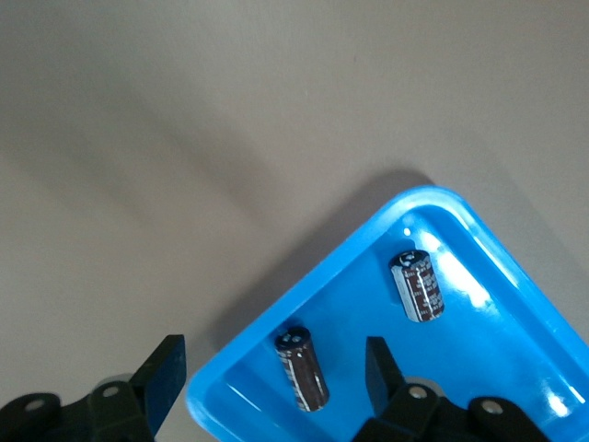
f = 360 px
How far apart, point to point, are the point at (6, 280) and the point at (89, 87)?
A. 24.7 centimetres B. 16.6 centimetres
B
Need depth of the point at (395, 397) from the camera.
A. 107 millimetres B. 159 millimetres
A
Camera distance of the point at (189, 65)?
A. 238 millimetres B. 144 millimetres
A
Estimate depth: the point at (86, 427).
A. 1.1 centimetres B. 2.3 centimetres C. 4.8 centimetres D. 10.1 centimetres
D
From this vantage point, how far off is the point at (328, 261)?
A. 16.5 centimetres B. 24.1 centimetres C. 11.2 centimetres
B
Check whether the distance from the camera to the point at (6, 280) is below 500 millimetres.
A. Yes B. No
A
